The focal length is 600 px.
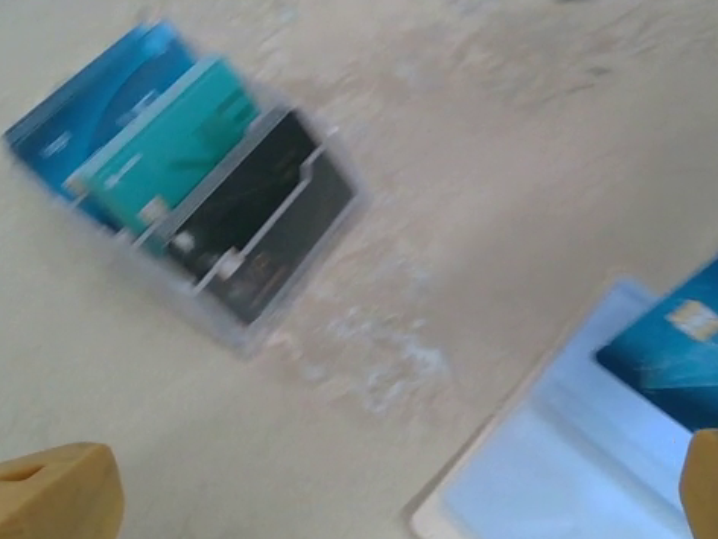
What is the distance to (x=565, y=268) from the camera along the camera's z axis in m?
0.292

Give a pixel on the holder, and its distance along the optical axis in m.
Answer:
(594, 506), 0.235 m

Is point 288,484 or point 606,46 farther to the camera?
point 606,46

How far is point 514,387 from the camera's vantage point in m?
0.265

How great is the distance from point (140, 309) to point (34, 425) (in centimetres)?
6.6

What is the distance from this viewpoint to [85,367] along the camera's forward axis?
0.282 metres

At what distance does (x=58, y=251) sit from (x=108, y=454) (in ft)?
0.815

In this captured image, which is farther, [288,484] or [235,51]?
[235,51]

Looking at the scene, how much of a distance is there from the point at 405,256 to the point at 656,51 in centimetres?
22.1

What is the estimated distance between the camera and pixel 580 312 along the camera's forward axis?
28.0 centimetres

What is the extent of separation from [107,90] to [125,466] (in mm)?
165

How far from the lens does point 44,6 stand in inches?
16.19

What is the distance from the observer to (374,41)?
37.7cm

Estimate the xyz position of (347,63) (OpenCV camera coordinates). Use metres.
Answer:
(-0.007, -0.130, 0.369)

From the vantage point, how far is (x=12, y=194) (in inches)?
13.14

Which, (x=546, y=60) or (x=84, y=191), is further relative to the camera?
(x=546, y=60)

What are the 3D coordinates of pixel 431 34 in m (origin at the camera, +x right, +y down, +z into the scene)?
(0.047, -0.153, 0.379)

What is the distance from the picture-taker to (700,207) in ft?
0.996
